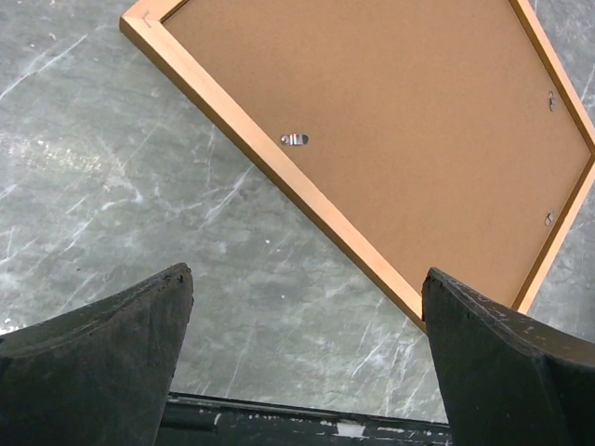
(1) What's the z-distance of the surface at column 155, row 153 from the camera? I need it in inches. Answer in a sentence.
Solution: In this image, the depth of the surface at column 155, row 153 is roughly 10.6 inches.
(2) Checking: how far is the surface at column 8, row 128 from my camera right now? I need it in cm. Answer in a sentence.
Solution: The distance from the camera to the surface at column 8, row 128 is 23.5 centimeters.
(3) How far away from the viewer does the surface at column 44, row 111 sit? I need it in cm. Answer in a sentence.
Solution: From the lens, the surface at column 44, row 111 is about 24.3 centimeters away.
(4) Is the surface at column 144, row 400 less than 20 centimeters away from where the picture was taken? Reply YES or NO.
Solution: YES
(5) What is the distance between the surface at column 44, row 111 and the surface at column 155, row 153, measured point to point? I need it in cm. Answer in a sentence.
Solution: The surface at column 44, row 111 and the surface at column 155, row 153 sit about 6.4 centimeters from each other.
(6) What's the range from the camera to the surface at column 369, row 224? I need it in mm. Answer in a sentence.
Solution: The estimated depth of the surface at column 369, row 224 from the camera is 331 millimeters.
